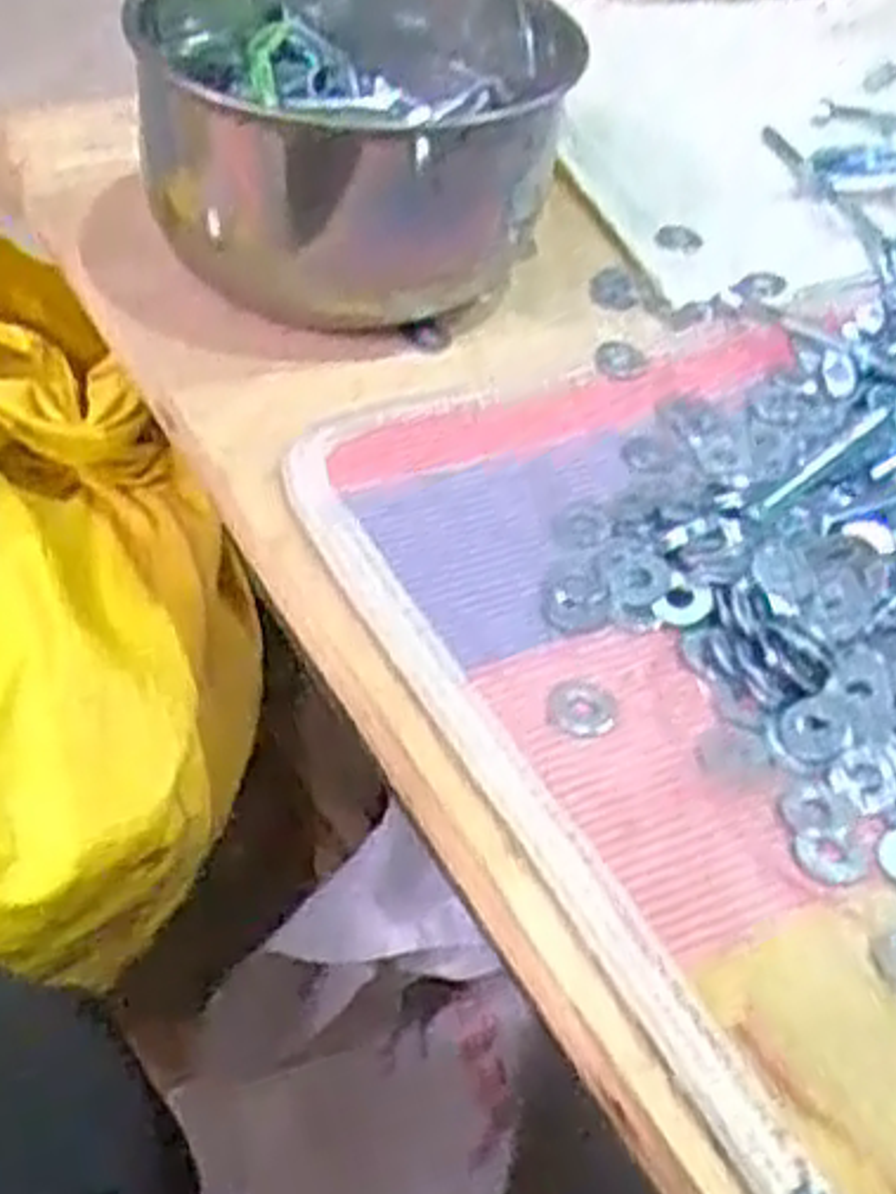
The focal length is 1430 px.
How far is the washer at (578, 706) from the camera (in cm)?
40.2
